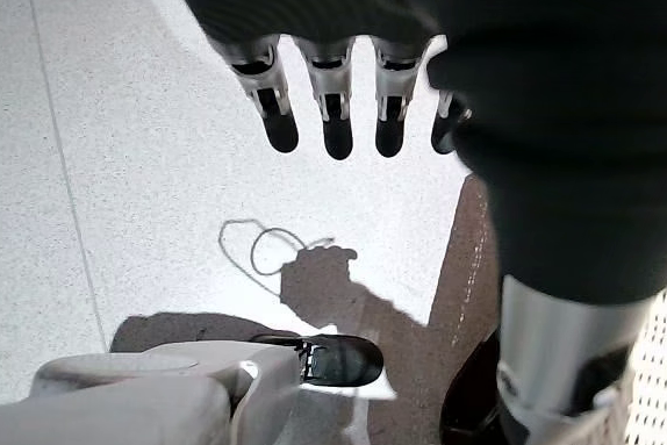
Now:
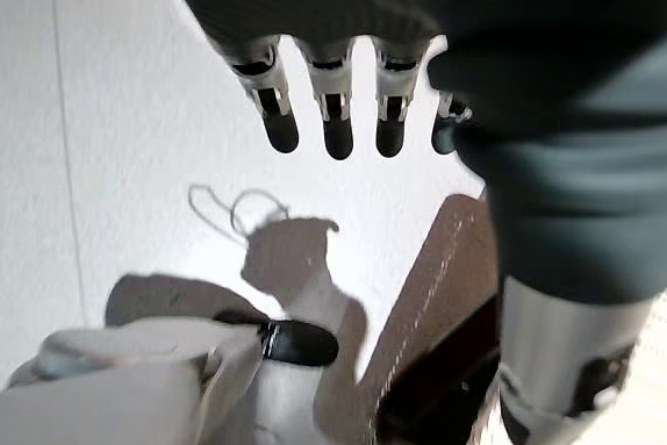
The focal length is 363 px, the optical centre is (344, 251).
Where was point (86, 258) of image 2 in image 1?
[104, 304]
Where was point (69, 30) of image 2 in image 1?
[60, 83]
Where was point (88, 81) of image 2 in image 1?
[85, 128]
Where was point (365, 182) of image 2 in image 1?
[378, 179]
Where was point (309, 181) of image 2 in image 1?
[320, 188]
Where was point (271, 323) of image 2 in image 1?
[306, 341]
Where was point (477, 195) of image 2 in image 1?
hidden
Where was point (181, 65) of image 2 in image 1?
[174, 97]
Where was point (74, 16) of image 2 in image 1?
[64, 69]
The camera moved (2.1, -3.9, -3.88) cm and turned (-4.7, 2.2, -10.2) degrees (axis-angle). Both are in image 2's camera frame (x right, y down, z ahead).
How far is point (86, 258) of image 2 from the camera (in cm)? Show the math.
In image 1: (104, 304)
Lens distortion: small
With the camera's turn undone = (104, 304) rotated by (4.7, -2.2, 10.2) degrees = (81, 230)
Parallax in y = 230 - 258 = -28 px
Pixels from centre = 230 - 251 = -21 px
Depth = (focal length * move down - pixels from centre * move ahead) / parallax = (363 * (-3.9) - (-21) * (-3.88)) / (-28) = (-1415.7 - 81.48) / (-28) = -1497.18 / (-28) = 53.5 cm
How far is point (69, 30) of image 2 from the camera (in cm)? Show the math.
In image 1: (60, 83)
Lens distortion: small
With the camera's turn undone = (60, 83) rotated by (4.7, -2.2, 10.2) degrees = (62, -14)
Parallax in y = -14 - 30 = -44 px
Pixels from centre = -14 - 251 = -265 px
Depth = (focal length * move down - pixels from centre * move ahead) / parallax = (363 * (-3.9) - (-265) * (-3.88)) / (-44) = (-1415.7 - 1028.2) / (-44) = -2443.9 / (-44) = 55.5 cm
